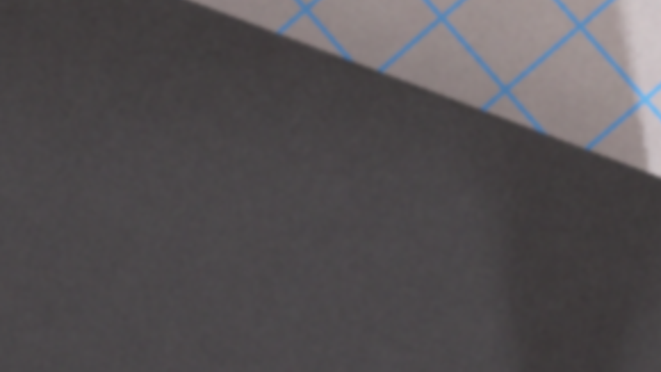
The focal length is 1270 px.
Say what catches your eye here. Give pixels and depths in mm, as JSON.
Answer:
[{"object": "box", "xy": [46, 272], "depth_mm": 136}]

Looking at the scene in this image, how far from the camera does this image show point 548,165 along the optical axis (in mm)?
137

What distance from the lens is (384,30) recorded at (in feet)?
0.56

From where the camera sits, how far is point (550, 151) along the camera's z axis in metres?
0.14

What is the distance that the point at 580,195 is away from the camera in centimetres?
13.6
